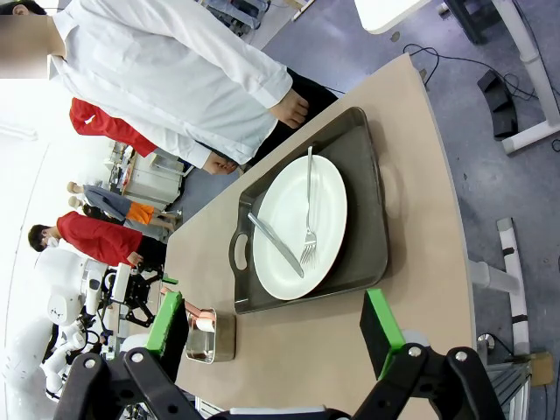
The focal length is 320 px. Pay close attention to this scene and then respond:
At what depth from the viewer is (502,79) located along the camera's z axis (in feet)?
3.273

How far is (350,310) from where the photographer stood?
430mm

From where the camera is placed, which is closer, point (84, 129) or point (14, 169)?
point (84, 129)

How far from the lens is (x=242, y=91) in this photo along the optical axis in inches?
29.52

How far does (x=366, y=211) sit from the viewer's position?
45.0 cm

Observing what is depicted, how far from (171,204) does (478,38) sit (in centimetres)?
466.0

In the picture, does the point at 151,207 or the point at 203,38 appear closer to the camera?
the point at 203,38

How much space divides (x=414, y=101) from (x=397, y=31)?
61.92 inches

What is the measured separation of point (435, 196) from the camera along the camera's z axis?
362mm

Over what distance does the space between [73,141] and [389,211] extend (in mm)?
5525

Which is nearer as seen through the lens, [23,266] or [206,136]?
[206,136]

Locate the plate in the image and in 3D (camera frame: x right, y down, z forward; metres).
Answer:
[300,230], at (0.034, 0.025, 0.549)

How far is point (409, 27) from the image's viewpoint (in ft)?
4.918

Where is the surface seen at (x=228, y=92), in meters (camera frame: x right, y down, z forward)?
(-0.129, -0.307, 0.739)

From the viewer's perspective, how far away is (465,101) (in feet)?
3.746

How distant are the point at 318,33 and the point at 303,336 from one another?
252.8 centimetres

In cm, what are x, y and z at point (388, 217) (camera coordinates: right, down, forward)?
(14.7, 0.2, 41.8)

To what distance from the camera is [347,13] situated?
2.059 m
